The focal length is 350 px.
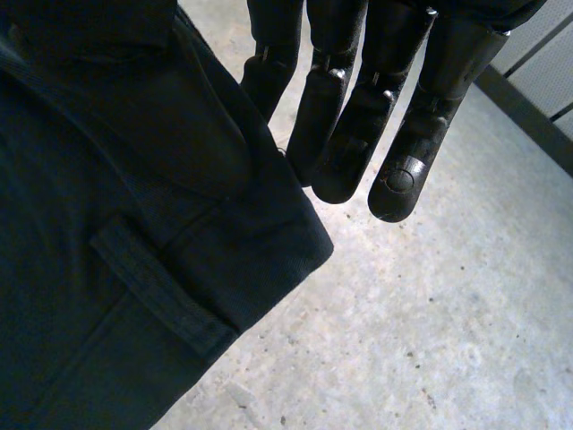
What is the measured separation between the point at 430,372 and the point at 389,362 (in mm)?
89

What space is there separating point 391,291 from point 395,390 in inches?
6.93

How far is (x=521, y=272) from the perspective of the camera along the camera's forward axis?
2.840 ft

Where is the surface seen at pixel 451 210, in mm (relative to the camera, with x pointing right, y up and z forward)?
(422, 5, 880)

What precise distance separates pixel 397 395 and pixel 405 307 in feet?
0.529

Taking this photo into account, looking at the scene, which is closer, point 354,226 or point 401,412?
point 401,412

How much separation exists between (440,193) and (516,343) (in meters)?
0.375

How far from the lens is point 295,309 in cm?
59.6

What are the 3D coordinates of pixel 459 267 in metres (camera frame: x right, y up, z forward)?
(0.398, -0.125, 0.792)

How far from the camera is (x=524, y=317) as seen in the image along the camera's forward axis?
79.3cm

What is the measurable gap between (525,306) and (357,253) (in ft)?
1.477

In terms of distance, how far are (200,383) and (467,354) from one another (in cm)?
51.6

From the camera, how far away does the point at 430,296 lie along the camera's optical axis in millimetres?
719

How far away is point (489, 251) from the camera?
85.9 cm

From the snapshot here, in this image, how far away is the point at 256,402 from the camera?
1.658ft

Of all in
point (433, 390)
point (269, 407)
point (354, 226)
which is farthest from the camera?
point (354, 226)

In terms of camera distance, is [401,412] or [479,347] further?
[479,347]

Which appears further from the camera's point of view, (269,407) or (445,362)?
(445,362)

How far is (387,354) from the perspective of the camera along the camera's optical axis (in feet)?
2.033

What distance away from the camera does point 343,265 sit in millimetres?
676

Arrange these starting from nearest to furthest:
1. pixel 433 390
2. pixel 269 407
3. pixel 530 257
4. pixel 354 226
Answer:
pixel 269 407 < pixel 433 390 < pixel 354 226 < pixel 530 257

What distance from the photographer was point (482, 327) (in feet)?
2.403

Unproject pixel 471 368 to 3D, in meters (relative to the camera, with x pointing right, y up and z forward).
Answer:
(0.362, -0.301, 0.672)
